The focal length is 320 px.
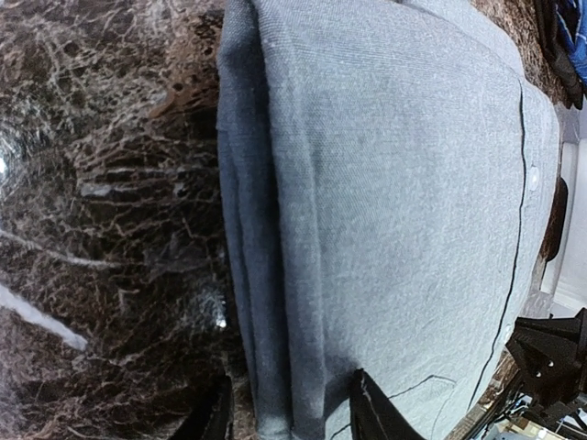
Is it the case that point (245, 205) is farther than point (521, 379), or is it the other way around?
point (521, 379)

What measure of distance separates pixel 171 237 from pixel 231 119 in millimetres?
34

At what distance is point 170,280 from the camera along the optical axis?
7.8 centimetres

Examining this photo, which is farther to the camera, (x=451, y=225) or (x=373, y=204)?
(x=451, y=225)

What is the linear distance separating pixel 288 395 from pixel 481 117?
11.6 cm

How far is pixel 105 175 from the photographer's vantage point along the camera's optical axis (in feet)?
0.213

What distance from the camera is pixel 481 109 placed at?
0.315 ft

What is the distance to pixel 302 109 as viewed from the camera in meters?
0.061

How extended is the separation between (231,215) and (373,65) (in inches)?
2.00

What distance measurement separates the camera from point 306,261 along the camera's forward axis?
0.069 meters

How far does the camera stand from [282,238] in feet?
0.223

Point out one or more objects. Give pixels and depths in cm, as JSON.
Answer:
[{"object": "shirt", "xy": [393, 183], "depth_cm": 7.8}]

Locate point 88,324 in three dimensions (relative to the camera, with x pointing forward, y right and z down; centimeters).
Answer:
(6.8, -5.1, 2.7)

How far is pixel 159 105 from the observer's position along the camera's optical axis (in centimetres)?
6.8

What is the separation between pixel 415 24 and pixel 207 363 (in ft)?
0.396

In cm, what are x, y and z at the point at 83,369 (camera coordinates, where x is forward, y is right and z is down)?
(6.8, -5.6, 4.1)

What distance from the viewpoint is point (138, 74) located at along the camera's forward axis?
63 mm

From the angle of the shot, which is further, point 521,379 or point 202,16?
point 521,379
